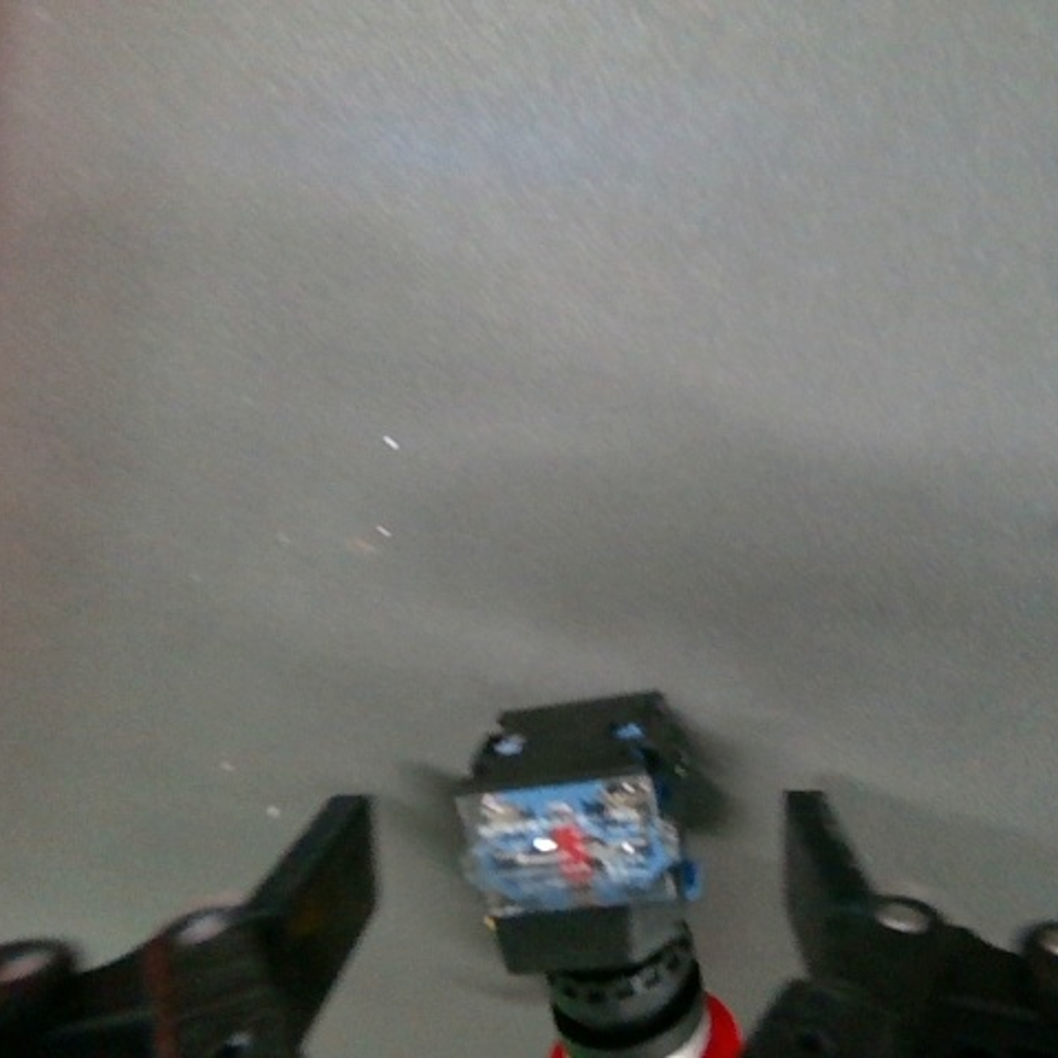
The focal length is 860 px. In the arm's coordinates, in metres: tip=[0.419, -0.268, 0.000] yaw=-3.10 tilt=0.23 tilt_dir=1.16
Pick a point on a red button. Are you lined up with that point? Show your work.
Red button: at (578, 851)
Where the gripper would land: (581, 861)
Error right in the image ≈ 0.004 m
Error up in the image ≈ 0.017 m
Image right, in the arm's axes = (cos(yaw), sin(yaw)) = (cos(-3.10), sin(-3.10)) = (-0.999, -0.042)
Image up, in the arm's axes = (-sin(yaw), cos(yaw)) = (0.042, -0.999)
Move = error right × image right + error up × image up = 0.004 × (-0.999, -0.042) + 0.017 × (0.042, -0.999) = (-0.003, -0.017) m
Target = tip + move = (0.419, -0.268) + (-0.003, -0.017) = (0.416, -0.285) m
Length of the move = √((-0.003)² + (-0.017)²) = 0.017 m
Lined up (within 0.02 m)? 0.017 < 0.02, so yes
